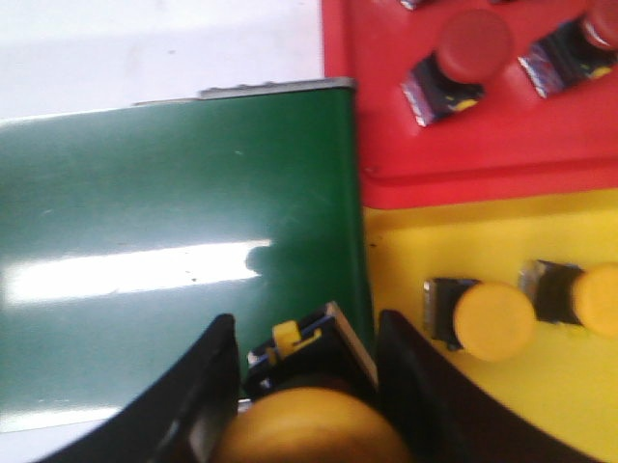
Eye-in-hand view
| the point at (240, 387) z-depth | 10.9cm. |
| greater camera distance (the point at (519, 77), the point at (249, 201)) | The point at (519, 77). |
| farther item, the point at (356, 165) vs the point at (184, 15) | The point at (184, 15). |
